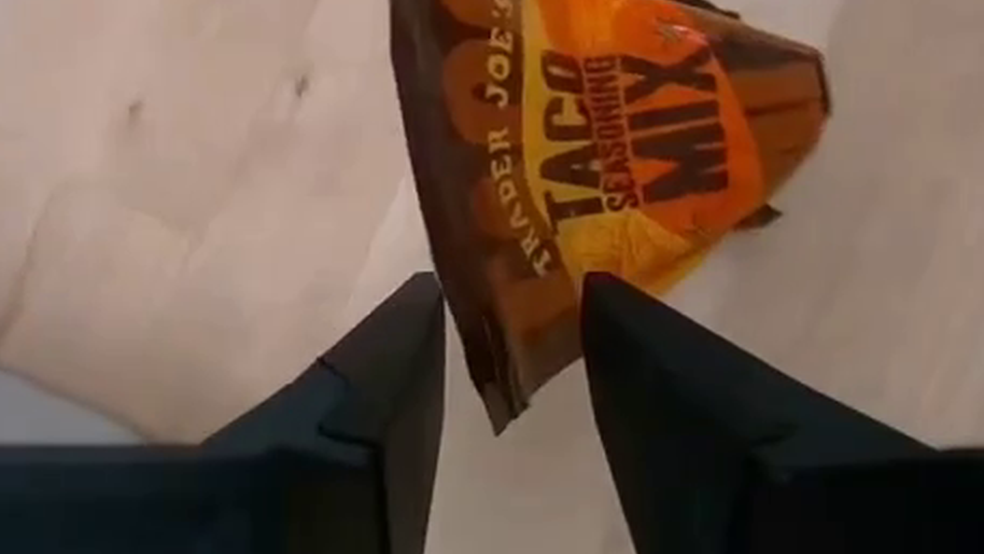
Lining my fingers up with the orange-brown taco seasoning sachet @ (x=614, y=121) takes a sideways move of 17 mm right.
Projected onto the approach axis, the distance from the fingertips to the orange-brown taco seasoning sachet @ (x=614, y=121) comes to 13 mm.
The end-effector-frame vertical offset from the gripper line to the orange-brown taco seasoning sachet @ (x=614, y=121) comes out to 28 mm up.
